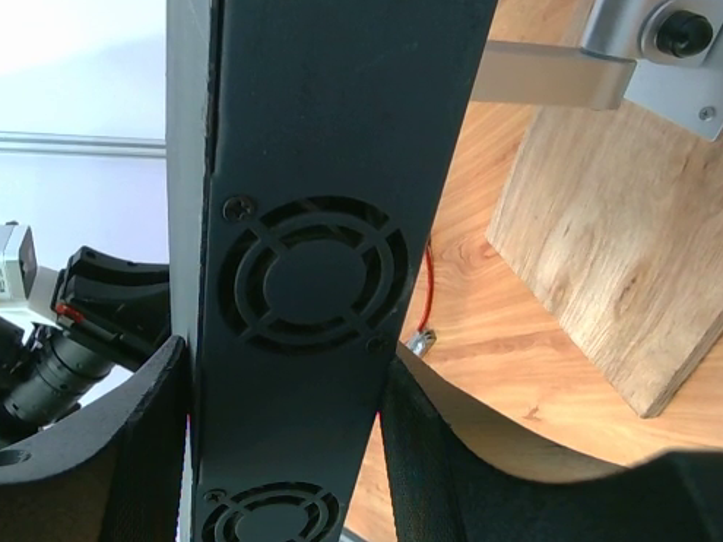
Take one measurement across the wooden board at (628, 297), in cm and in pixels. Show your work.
True size: about 20.2 cm
Edges: (628, 104), (628, 402)
Apparent size = 402 - 104 = 298 px
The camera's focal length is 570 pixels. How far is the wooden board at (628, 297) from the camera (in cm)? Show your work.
Depth = focal length * true size / apparent size = 570 * 20.2 / 298 = 38.6 cm
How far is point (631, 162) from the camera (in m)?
0.376
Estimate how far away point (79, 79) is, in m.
0.908
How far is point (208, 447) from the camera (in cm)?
12.6
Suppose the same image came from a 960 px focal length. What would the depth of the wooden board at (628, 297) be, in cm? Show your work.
Depth = focal length * true size / apparent size = 960 * 20.2 / 298 = 65.1 cm
